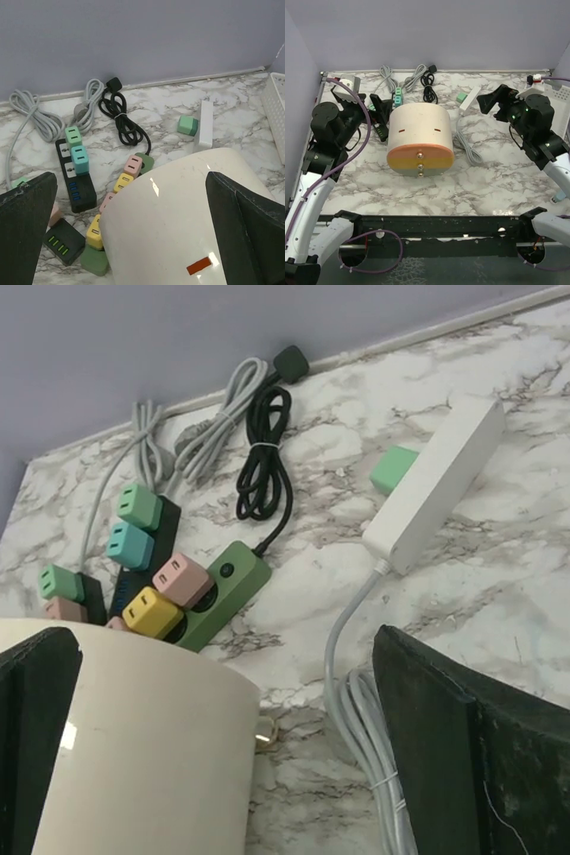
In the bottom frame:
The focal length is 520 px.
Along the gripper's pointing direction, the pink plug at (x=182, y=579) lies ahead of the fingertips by 22 centimetres.
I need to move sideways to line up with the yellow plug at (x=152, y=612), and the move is 8 centimetres left.
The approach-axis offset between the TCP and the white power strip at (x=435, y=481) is 24 centimetres.
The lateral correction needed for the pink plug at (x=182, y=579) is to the left.
